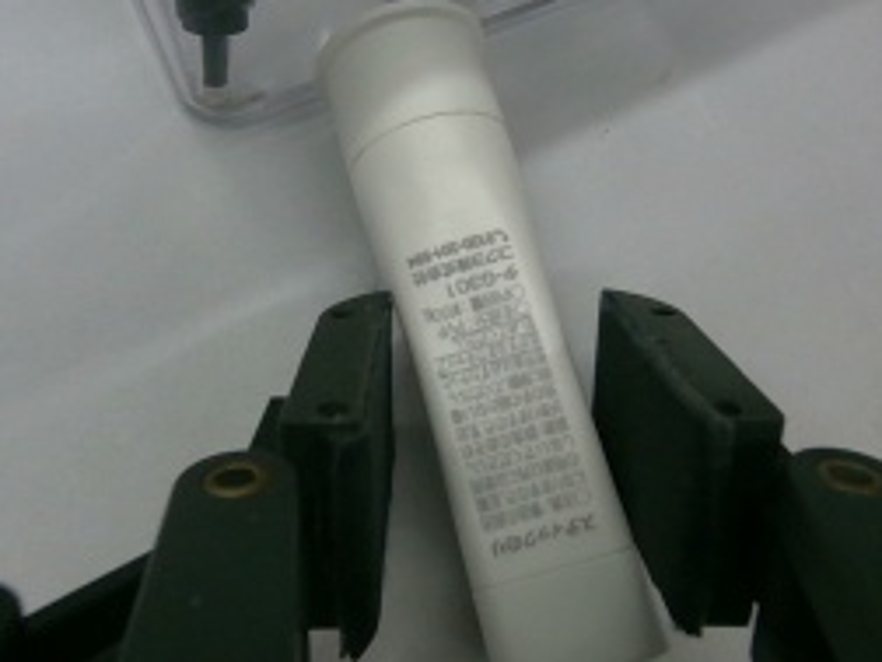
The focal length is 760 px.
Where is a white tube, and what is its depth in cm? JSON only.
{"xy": [554, 569], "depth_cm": 8.7}
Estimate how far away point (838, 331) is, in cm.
12.1
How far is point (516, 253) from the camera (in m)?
0.097
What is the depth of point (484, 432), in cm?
9.2
